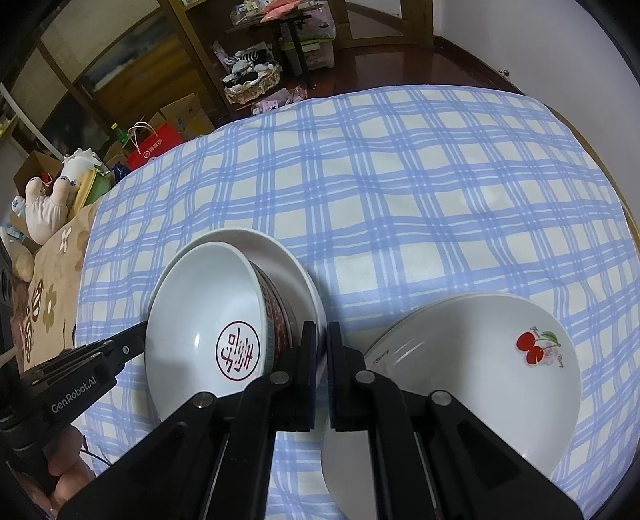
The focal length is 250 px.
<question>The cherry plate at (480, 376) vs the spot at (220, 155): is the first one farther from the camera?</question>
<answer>No.</answer>
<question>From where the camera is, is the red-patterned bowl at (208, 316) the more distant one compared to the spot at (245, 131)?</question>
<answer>No.</answer>
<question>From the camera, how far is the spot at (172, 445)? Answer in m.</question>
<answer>0.046 m.</answer>
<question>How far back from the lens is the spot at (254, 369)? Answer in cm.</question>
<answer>14.1 cm.</answer>
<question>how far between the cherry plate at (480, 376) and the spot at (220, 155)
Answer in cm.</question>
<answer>35.2 cm.</answer>
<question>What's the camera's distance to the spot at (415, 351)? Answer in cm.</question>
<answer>13.7 cm.</answer>
